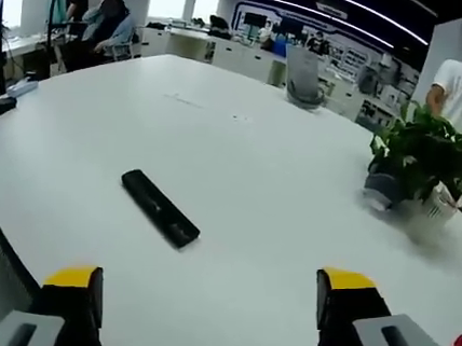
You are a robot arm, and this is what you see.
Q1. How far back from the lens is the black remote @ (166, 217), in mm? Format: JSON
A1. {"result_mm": 298}

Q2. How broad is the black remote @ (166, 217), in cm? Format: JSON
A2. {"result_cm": 4}

